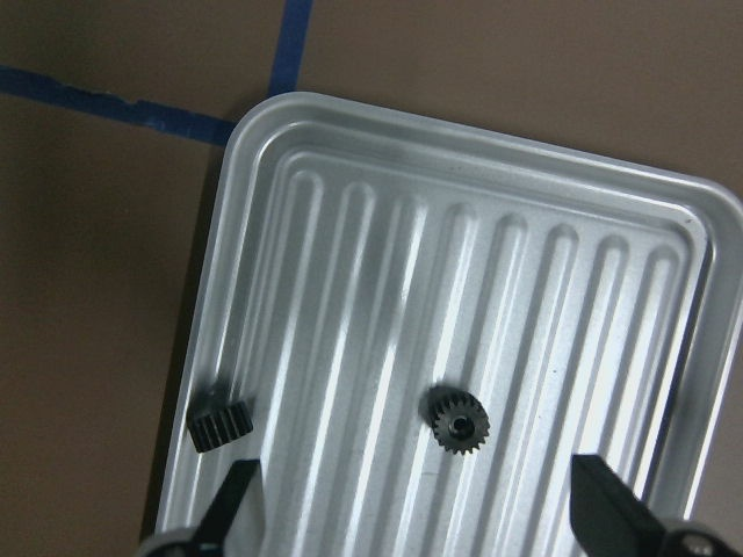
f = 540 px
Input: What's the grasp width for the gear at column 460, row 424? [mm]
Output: ~21 mm.
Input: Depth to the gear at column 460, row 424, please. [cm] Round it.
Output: ~21 cm.
